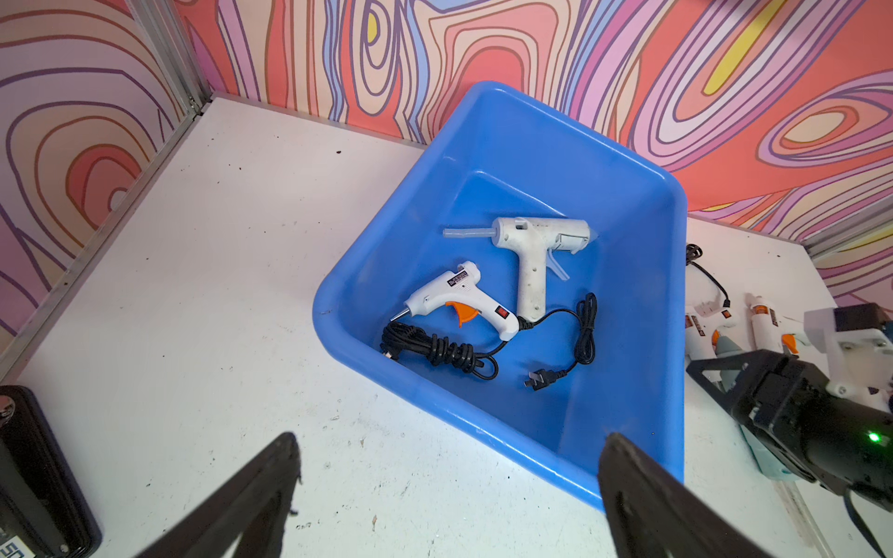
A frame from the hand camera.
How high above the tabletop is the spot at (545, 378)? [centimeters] 2.2 cm
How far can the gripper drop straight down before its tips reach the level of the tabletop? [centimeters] 24.8 cm
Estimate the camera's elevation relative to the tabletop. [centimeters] 35.3 cm
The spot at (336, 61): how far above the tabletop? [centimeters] 7.4 cm
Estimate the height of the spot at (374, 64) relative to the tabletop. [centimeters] 8.3 cm
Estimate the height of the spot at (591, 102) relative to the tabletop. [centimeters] 11.3 cm
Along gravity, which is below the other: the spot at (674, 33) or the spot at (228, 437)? The spot at (228, 437)
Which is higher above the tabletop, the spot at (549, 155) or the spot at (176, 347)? The spot at (549, 155)
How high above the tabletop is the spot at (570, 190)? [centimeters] 5.0 cm
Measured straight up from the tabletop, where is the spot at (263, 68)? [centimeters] 3.7 cm
